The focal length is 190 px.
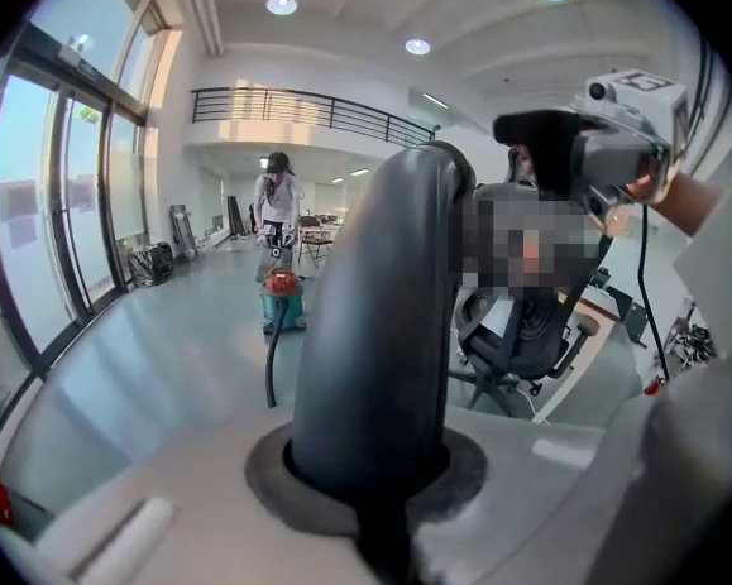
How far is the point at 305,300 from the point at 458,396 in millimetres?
1535

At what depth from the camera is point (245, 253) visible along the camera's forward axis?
130.91 inches

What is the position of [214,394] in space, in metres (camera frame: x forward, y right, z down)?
(0.753, -0.781, 0.529)

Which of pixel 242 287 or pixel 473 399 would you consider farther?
pixel 242 287

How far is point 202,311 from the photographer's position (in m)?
1.402

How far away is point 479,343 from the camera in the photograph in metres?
0.678

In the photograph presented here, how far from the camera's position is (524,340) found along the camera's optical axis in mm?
566

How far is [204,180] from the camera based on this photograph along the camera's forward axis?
3.372 m

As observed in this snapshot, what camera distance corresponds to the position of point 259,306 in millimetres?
1623

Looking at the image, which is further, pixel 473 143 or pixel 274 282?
pixel 473 143

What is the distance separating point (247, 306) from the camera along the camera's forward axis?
62.92 inches

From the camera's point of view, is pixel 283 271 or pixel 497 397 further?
pixel 283 271

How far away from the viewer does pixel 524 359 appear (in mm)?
539

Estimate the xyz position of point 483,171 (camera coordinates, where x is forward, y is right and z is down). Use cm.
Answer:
(339.8, 254.7, -262.8)

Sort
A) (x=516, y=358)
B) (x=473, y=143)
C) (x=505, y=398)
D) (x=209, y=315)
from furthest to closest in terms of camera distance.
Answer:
(x=473, y=143) > (x=209, y=315) > (x=505, y=398) > (x=516, y=358)

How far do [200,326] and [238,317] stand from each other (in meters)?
0.319

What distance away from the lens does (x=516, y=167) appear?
499 mm

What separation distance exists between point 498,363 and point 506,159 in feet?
14.592

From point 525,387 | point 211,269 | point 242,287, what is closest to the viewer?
point 525,387

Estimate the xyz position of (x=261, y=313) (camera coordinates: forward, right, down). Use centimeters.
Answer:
(151.3, -90.2, 18.3)

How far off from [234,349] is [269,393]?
0.475 m

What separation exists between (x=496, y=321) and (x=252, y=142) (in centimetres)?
456.0

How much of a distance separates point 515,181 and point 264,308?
1533mm
